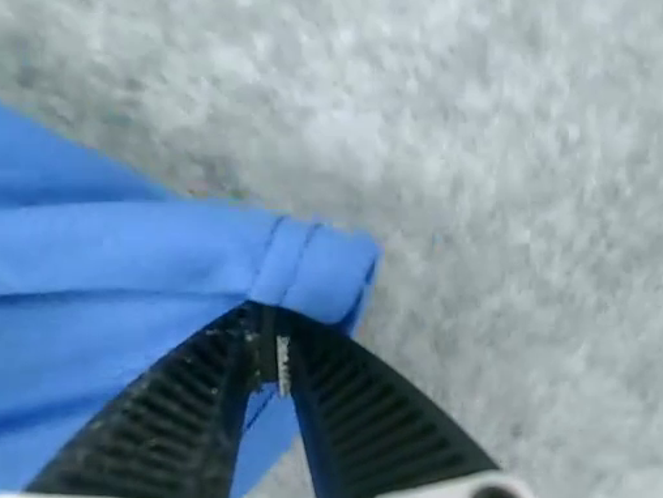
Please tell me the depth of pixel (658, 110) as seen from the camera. ~139 mm
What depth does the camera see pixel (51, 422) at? ~144 mm
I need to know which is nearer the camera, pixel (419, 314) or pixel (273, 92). pixel (273, 92)
